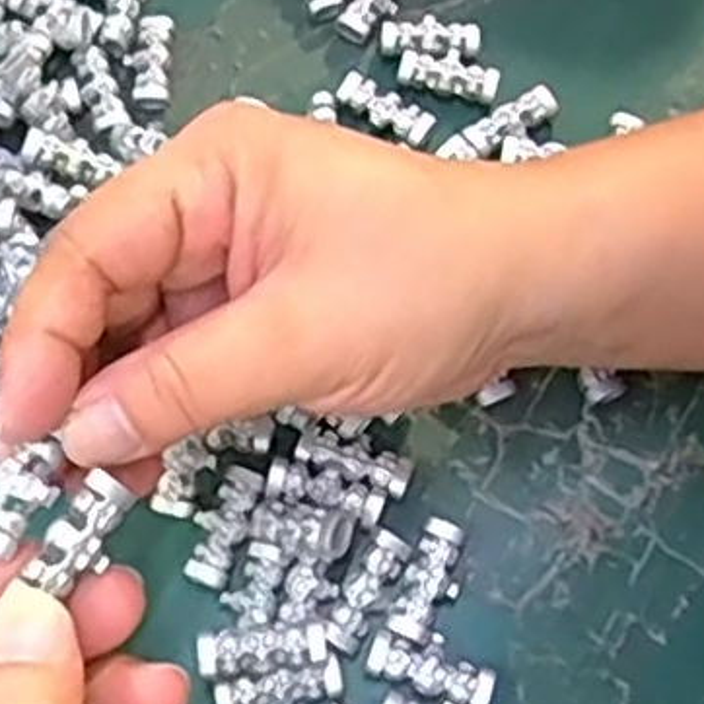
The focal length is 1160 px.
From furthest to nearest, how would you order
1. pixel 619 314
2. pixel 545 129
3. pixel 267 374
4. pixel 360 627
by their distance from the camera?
1. pixel 545 129
2. pixel 360 627
3. pixel 619 314
4. pixel 267 374

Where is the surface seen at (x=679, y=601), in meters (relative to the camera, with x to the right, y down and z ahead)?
(0.081, 0.061, 0.295)

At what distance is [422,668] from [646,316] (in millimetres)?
98

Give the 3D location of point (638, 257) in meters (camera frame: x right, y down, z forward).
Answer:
(0.061, -0.020, 0.249)

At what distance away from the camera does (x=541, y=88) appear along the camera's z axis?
0.336m

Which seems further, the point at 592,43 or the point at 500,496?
the point at 592,43

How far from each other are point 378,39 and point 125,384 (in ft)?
0.536

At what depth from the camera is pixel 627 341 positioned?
26.6cm

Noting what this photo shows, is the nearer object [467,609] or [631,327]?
[631,327]

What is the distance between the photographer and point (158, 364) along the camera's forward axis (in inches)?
9.07

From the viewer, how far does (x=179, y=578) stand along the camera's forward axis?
28.9cm

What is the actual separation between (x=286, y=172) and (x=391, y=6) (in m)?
0.144

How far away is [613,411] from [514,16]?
130mm

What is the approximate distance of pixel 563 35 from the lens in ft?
1.161

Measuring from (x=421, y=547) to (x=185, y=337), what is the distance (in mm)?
93

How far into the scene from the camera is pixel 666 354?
0.908ft

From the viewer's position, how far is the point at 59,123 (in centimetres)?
32.9

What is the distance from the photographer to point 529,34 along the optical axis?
353 millimetres

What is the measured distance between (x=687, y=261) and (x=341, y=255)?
0.081m

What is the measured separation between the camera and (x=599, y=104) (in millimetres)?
341

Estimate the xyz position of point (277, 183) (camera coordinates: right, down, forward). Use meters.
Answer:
(-0.015, -0.033, 0.228)

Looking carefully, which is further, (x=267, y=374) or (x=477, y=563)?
(x=477, y=563)

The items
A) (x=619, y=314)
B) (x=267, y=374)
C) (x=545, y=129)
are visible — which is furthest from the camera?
(x=545, y=129)
